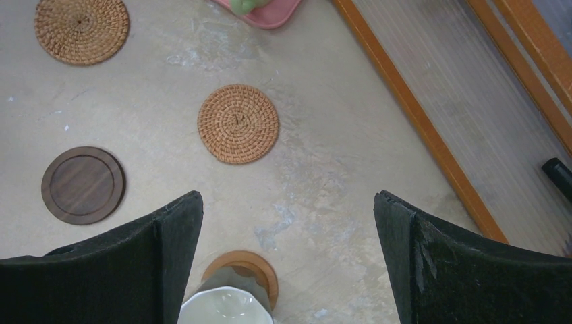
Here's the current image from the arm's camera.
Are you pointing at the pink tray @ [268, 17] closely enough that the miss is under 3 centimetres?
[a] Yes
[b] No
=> b
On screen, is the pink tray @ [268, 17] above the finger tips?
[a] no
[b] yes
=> b
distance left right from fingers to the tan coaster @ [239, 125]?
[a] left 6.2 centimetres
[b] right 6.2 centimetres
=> a
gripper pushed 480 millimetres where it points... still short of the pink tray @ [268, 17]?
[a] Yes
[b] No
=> b
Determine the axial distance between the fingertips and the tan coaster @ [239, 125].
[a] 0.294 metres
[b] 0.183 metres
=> b
